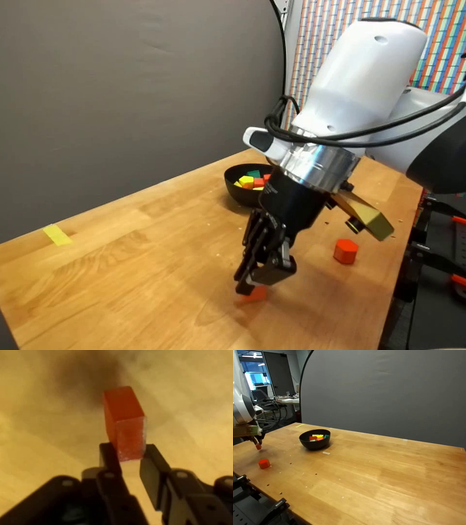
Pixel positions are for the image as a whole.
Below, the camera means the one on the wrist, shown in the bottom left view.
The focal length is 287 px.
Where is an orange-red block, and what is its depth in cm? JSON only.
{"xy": [129, 434], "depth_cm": 14.9}
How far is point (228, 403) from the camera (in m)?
0.196
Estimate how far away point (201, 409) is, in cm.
19.8
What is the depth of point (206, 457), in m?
0.238
